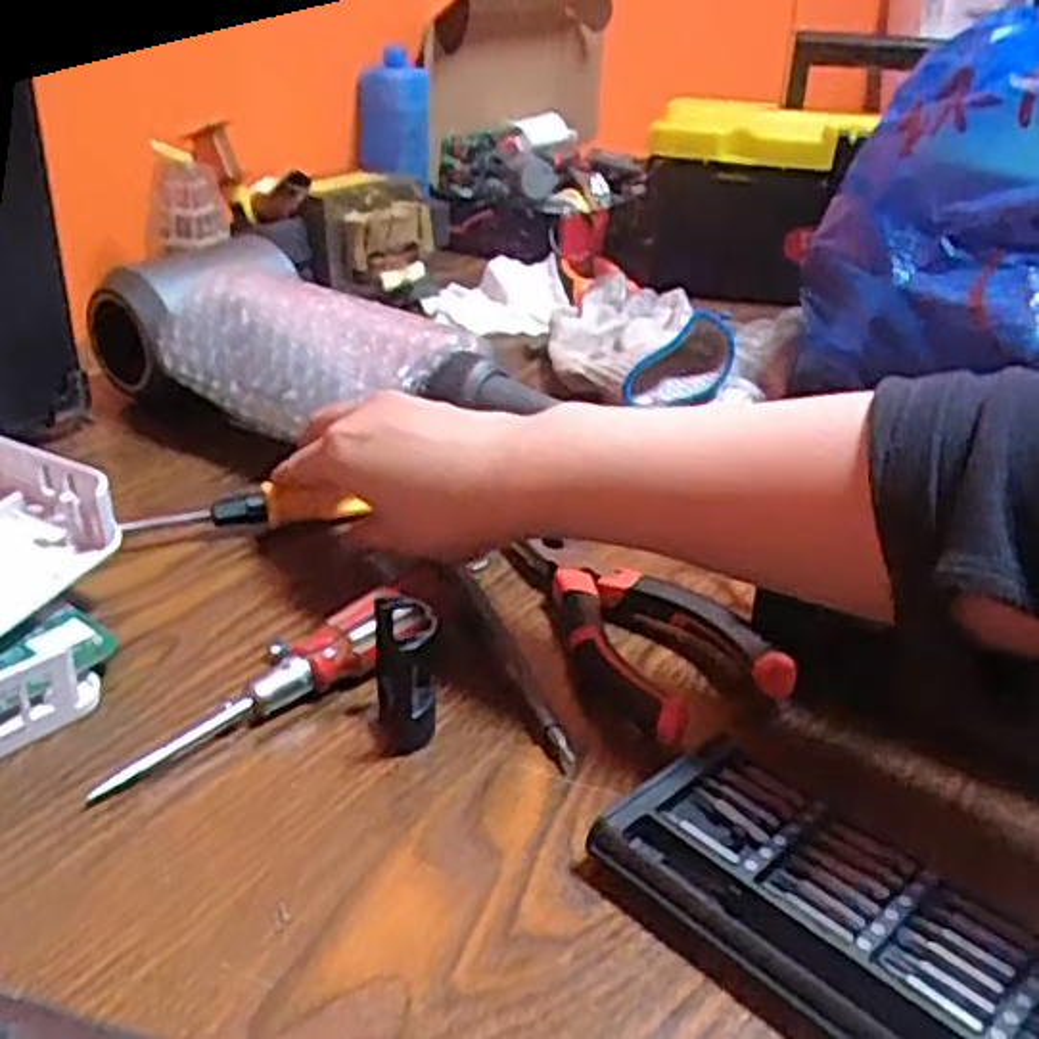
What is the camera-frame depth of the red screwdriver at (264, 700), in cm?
36.0
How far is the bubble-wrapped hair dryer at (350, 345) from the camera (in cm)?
54.0
